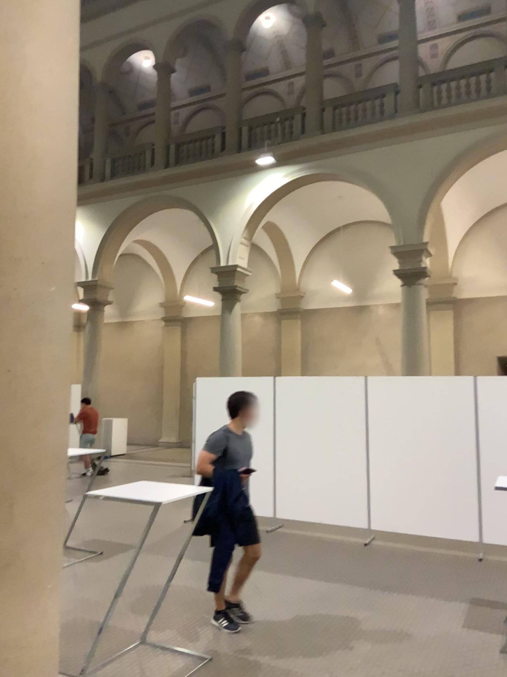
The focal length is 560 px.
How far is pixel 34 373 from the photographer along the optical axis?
2.46 meters

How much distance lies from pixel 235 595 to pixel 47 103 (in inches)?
137

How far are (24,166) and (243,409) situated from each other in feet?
7.75

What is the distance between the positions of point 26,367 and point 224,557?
2.29 meters

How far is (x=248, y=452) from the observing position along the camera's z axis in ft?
13.9

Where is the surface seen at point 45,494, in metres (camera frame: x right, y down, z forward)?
(-0.91, 0.71, 2.45)

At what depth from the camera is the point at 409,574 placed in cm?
498

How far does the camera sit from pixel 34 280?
98.0 inches

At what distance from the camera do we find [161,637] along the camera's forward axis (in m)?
3.88

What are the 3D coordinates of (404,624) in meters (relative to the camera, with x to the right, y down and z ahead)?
(1.11, 2.15, 4.11)

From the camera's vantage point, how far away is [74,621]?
4.12 meters

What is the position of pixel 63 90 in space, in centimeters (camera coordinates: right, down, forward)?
(-90, -114, 265)

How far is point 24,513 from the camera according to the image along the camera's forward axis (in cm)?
238

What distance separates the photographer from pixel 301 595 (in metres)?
4.61

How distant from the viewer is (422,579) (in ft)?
16.0
